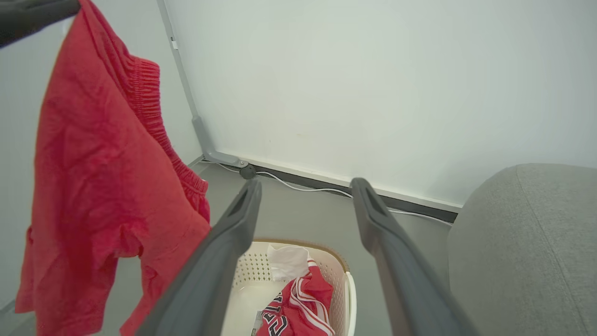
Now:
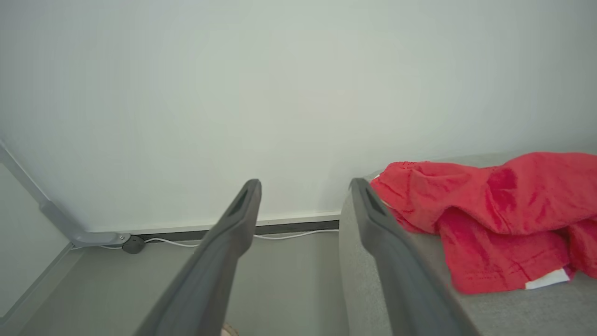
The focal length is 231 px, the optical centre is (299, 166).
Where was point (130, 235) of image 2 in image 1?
[248, 163]
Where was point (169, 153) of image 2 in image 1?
[309, 99]
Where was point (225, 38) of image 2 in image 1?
out of view
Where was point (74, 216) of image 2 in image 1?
[211, 135]
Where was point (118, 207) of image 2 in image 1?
[247, 137]
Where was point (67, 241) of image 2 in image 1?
[201, 153]
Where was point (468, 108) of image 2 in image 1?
out of view
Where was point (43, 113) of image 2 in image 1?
[223, 41]
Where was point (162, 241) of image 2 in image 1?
[271, 176]
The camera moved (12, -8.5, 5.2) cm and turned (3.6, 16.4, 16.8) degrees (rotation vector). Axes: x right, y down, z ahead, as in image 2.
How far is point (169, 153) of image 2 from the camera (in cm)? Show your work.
In image 1: (309, 99)
Lens distortion: small
Corrected for the turn = (309, 99) rotated by (-3.6, -16.4, -16.8) degrees = (225, 122)
Parallax in x = 225 - 169 = 56 px
Pixels from centre = 225 - 299 = -74 px
Depth = (focal length * move right - pixels from centre * move ahead) / parallax = (231 * 12 - (-74) * 5.2) / 56 = (2772 - (-384.8)) / 56 = 3156.8 / 56 = 56.4 cm
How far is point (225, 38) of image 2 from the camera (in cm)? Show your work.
In image 1: out of view, so can't triangulate
Depth by eye ~ 41.6 cm
